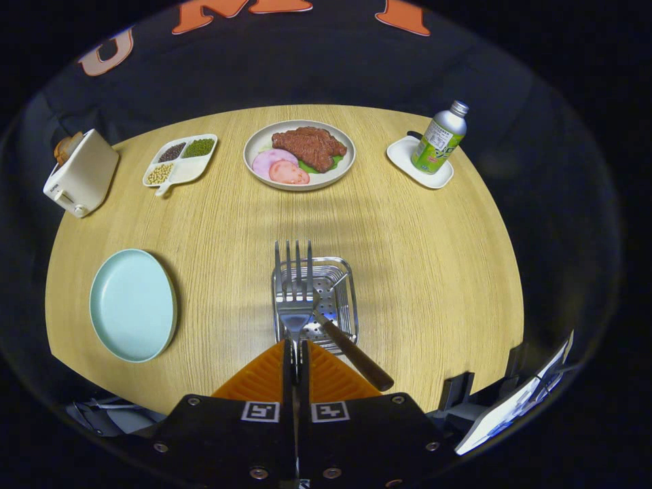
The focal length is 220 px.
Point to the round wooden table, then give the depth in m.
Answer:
[434,272], 0.311 m

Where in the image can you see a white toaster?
(81, 173)

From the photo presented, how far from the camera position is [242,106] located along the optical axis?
0.52 metres

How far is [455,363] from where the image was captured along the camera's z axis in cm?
25.4

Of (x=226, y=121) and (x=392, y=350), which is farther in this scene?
(x=226, y=121)

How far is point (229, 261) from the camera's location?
0.30 m

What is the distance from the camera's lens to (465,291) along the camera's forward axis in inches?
11.89

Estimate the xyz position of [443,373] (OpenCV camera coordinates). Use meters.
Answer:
(0.190, 0.219, 0.247)

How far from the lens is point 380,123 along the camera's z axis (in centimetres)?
45.9

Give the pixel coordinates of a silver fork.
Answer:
[293,288]

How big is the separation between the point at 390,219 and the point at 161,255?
379mm

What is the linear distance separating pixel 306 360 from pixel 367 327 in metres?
0.19

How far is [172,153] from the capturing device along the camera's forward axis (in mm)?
376

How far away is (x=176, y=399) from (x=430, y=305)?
0.43 m

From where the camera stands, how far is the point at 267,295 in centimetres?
28.3

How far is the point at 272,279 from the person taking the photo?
0.949ft

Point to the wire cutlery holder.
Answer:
(347,288)

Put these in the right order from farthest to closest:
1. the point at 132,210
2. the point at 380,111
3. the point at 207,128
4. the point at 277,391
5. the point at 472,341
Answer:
the point at 380,111
the point at 207,128
the point at 132,210
the point at 472,341
the point at 277,391

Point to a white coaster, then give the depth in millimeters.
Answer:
[437, 178], 390 millimeters

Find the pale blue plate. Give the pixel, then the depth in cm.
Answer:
(133, 304), 24.4 cm

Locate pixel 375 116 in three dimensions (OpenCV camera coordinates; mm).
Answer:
(139, -377, 475)

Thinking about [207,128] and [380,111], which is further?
[380,111]

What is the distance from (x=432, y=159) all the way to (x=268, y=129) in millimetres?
325
